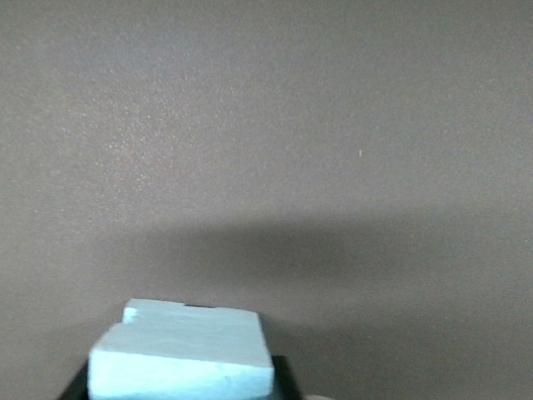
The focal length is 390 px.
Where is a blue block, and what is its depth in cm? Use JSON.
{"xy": [182, 374], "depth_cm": 11.7}
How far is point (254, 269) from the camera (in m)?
0.17
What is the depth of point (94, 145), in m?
0.17
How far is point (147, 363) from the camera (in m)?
0.12
